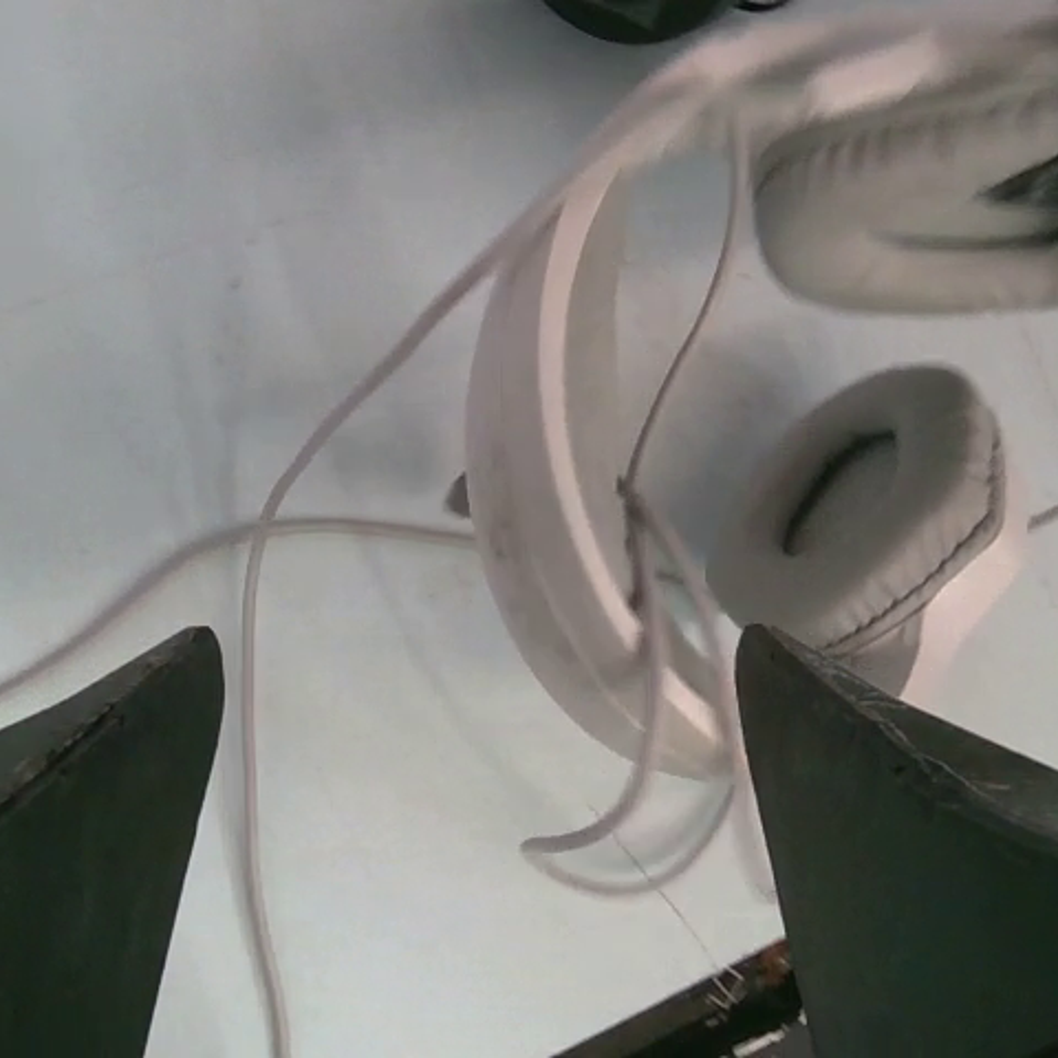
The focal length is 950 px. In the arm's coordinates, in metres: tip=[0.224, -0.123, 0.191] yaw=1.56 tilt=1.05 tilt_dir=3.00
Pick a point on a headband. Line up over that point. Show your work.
Headband: at (525, 486)
Spot straight below the gripper: (367, 664)
Gap right in the image ≈ 0.020 m
Gap up in the image ≈ 0.035 m
Image right, in the arm's axes = (cos(yaw), sin(yaw)) = (cos(1.56), sin(1.56)) = (0.011, 1.000)
Image up, in the arm's axes = (-sin(yaw), cos(yaw)) = (-1.000, 0.011)
Move = gap right × image right + gap up × image up = 0.020 × (0.011, 1.000) + 0.035 × (-1.000, 0.011) = (-0.035, 0.020) m
Target = tip + move = (0.224, -0.123) + (-0.035, 0.020) = (0.189, -0.103) m
Distance to move = √((-0.035)² + 0.020²) = 0.040 m
Already lined up (within 0.02 m)? 0.040 ≥ 0.02, so no
